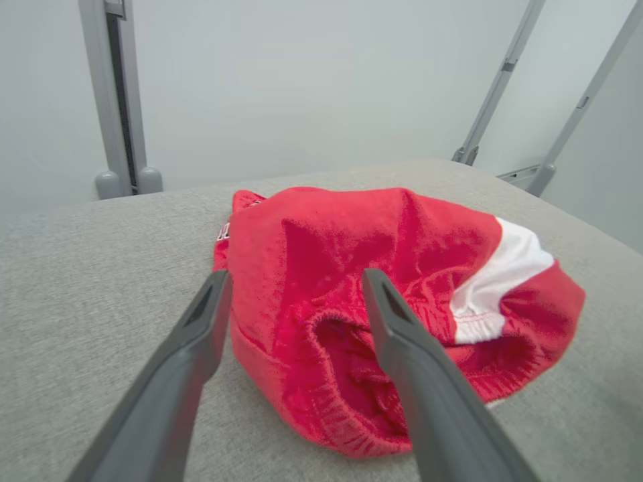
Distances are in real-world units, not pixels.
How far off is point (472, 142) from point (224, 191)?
40.35 inches

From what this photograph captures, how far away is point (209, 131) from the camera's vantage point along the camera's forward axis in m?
0.64

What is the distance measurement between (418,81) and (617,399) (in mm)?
827

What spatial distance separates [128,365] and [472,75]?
109.6 cm

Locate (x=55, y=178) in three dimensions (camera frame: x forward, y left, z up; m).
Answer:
(0.521, 0.440, 0.105)

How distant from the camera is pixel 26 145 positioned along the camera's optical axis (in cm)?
47.2

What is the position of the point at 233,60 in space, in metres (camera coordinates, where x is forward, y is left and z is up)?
(0.587, 0.156, 0.321)

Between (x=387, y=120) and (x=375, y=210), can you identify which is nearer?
(x=375, y=210)

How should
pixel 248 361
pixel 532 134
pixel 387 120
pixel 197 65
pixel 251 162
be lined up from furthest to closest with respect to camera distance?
pixel 532 134, pixel 387 120, pixel 251 162, pixel 197 65, pixel 248 361

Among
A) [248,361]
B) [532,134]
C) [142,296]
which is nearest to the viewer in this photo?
[248,361]

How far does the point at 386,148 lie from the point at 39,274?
0.88m

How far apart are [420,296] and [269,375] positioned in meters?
0.08

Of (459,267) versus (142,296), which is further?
(142,296)

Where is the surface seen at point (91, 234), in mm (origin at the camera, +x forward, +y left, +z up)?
(239, 174, 5)

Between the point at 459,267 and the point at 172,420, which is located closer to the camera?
the point at 172,420

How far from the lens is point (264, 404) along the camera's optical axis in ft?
0.51

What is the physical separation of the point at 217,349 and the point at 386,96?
86.3 centimetres

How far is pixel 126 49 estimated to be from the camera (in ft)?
1.60

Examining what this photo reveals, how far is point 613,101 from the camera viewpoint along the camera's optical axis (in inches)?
35.06

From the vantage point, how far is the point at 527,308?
0.15 meters

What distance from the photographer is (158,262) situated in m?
0.22

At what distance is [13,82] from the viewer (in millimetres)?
424

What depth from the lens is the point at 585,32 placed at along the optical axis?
892mm
